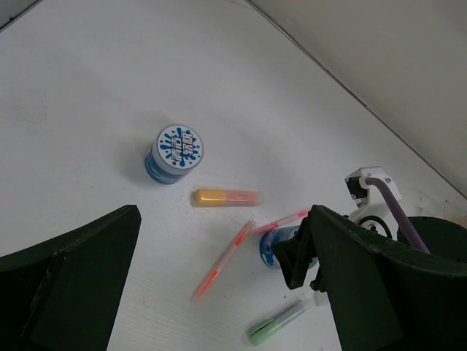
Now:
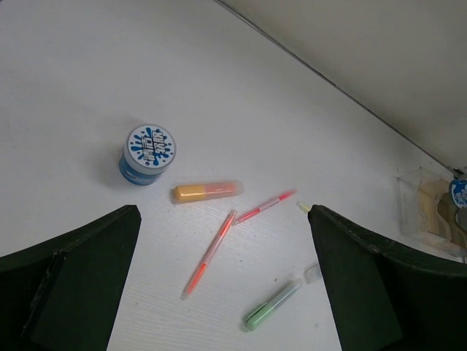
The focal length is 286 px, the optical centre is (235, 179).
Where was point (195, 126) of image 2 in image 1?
[223, 131]
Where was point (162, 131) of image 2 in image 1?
[192, 133]
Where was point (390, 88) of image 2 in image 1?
[423, 116]
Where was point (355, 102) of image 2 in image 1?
[385, 126]
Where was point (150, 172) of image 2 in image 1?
[175, 172]
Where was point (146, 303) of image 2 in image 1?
[154, 303]
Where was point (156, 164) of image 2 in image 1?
[182, 165]
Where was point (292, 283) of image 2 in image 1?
[301, 302]
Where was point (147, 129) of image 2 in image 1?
[178, 129]
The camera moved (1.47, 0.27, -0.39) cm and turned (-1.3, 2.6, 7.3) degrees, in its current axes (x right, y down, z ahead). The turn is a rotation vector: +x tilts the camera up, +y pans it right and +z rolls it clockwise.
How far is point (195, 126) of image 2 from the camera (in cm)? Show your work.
Match in image 1: (223, 131)
Lens distortion: small
With the camera's turn undone = (223, 131) rotated by (1.3, -2.6, -7.3) degrees = (203, 127)
Shift in x = 203 − 195 = 8 px, too small to triangulate
Estimated depth ≈ 48.2 cm
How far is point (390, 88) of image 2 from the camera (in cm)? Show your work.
Match in image 1: (423, 116)
Lens distortion: small
With the camera's turn undone = (423, 116) rotated by (1.3, -2.6, -7.3) degrees = (396, 89)
Shift in x = 396 − 390 = 6 px, too small to triangulate
Estimated depth ≈ 70.2 cm
